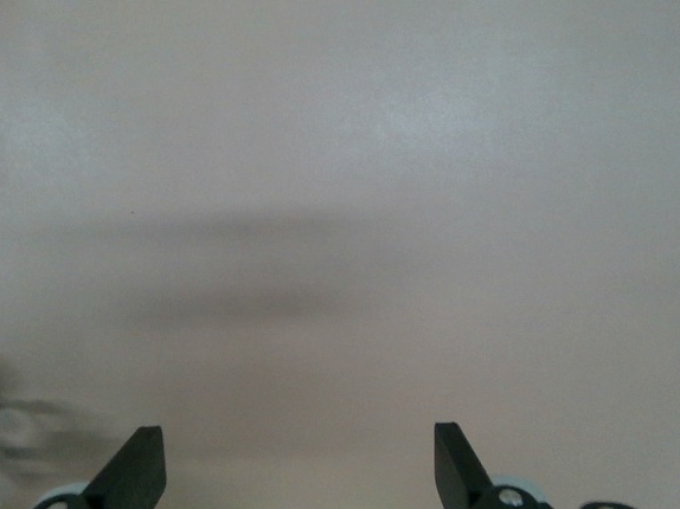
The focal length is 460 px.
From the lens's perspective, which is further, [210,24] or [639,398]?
[639,398]

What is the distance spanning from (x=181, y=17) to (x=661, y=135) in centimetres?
58.3

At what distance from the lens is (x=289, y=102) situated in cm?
55.0

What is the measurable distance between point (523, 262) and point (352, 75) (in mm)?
312

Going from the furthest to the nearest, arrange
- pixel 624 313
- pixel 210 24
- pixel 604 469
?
pixel 604 469 > pixel 624 313 > pixel 210 24

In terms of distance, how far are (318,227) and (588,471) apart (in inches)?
20.04

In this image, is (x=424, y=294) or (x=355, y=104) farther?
(x=424, y=294)

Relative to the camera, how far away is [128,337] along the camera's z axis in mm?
611

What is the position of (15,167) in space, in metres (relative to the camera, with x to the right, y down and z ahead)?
(-0.409, -0.110, 0.568)

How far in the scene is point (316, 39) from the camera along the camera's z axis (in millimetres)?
536

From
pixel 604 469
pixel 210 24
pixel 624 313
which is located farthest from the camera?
pixel 604 469

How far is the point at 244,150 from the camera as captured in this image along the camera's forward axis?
22.10 inches

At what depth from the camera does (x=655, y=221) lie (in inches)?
22.41

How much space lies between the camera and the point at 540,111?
0.547 metres

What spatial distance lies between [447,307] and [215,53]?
0.422m

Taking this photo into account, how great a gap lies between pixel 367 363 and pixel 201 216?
0.951 ft

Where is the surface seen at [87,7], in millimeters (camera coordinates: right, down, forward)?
(-296, -289, 532)

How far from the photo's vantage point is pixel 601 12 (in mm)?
525

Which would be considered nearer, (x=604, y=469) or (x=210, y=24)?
(x=210, y=24)

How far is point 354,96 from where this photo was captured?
0.547m

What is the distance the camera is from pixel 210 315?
60.2cm

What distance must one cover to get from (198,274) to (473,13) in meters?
0.455

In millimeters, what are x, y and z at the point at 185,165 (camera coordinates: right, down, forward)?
(-192, -111, 566)
